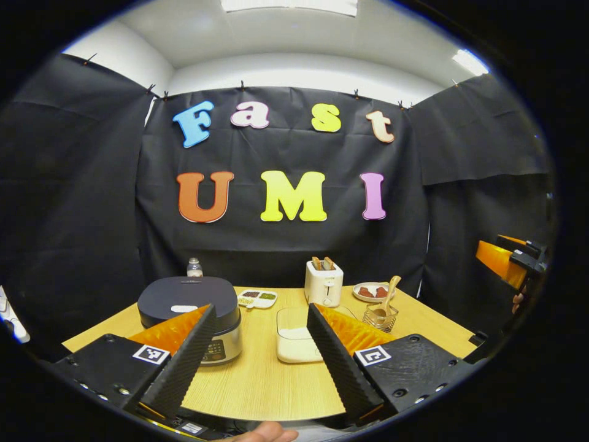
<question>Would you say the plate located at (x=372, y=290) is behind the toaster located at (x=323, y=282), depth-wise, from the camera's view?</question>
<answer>yes</answer>
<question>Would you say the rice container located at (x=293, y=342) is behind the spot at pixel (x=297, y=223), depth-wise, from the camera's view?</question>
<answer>no</answer>
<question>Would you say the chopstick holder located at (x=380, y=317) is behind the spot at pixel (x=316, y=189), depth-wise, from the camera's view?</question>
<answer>no</answer>
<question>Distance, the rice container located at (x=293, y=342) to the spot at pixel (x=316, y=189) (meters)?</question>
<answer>The rice container located at (x=293, y=342) and the spot at pixel (x=316, y=189) are 0.85 meters apart.</answer>
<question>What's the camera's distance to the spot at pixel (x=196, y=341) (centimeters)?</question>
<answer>The spot at pixel (x=196, y=341) is at a depth of 8 centimeters.</answer>
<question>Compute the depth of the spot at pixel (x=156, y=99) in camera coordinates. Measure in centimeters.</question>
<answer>From where the picture was taken, the spot at pixel (x=156, y=99) is about 83 centimeters away.</answer>
